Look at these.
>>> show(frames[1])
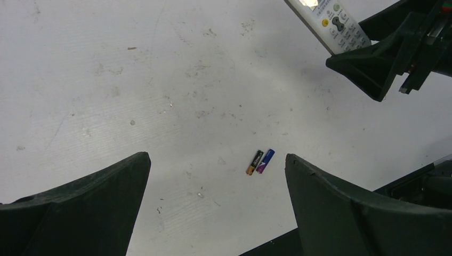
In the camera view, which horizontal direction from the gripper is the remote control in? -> Right
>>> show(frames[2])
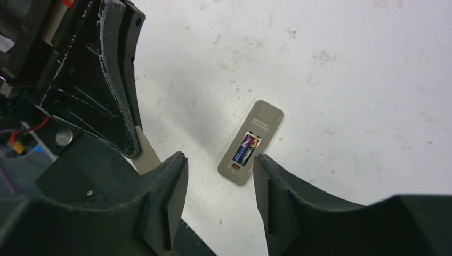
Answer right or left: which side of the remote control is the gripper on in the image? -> Left
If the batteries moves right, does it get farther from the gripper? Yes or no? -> Yes
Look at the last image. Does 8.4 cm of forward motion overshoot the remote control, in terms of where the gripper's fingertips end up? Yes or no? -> No
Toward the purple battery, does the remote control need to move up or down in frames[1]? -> Down
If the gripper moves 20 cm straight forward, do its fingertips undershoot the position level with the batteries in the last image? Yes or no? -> No
